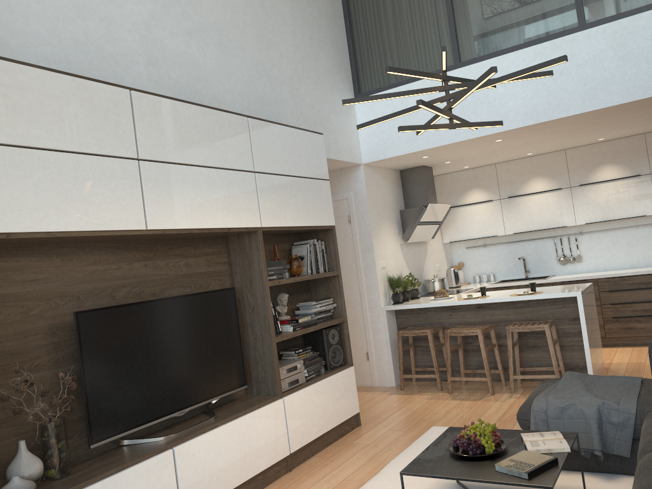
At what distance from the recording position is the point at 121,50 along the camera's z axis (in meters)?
3.53

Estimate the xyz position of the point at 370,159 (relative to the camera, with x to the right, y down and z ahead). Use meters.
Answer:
(0.47, -0.91, 6.04)

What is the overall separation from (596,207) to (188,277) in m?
5.21

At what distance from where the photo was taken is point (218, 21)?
14.3ft

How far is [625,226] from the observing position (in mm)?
6871

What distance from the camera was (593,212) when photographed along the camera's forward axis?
681cm

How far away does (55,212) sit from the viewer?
2.64 m

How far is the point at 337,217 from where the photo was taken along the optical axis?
6281 millimetres

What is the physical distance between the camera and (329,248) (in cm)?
480

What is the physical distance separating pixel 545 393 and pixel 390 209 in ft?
11.3

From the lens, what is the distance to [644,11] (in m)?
4.67

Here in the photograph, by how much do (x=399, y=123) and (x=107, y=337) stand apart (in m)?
3.85

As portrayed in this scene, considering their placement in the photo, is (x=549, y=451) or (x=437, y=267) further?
(x=437, y=267)

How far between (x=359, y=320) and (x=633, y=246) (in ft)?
11.6

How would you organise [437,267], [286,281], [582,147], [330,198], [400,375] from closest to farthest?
1. [286,281]
2. [330,198]
3. [400,375]
4. [582,147]
5. [437,267]

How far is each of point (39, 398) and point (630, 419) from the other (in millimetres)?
3017

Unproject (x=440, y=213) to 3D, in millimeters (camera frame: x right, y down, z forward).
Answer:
(1421, -382, 6980)

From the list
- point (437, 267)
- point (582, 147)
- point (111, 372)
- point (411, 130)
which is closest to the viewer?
point (411, 130)

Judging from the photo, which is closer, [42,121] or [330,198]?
[42,121]

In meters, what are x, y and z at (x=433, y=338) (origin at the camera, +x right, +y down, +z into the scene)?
(1.14, 0.99, 5.97)

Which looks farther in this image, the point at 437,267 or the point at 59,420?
the point at 437,267

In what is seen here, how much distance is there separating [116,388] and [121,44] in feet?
6.86

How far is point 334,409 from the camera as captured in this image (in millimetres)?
4397
